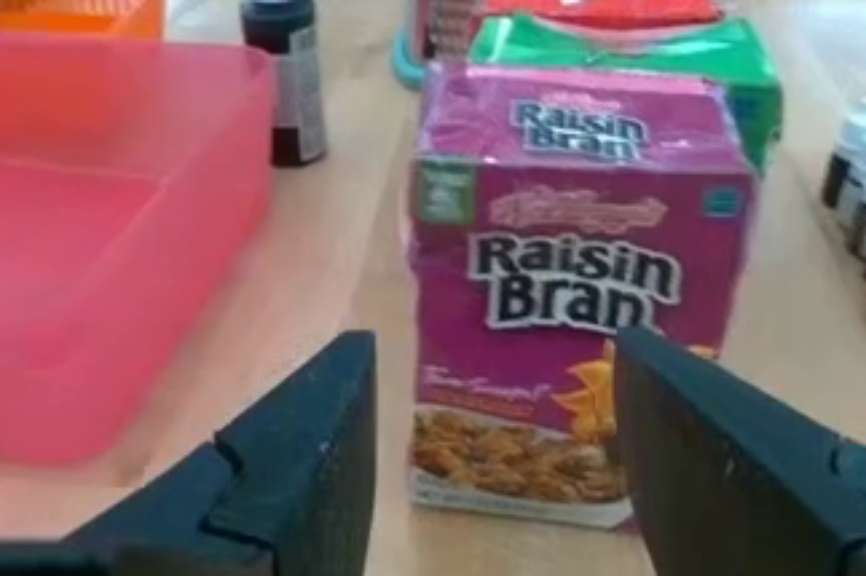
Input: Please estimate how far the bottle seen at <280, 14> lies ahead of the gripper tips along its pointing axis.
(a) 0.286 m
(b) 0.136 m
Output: (a)
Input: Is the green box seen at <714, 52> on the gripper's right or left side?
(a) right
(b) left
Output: (a)
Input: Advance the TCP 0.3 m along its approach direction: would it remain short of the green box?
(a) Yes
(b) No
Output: (b)
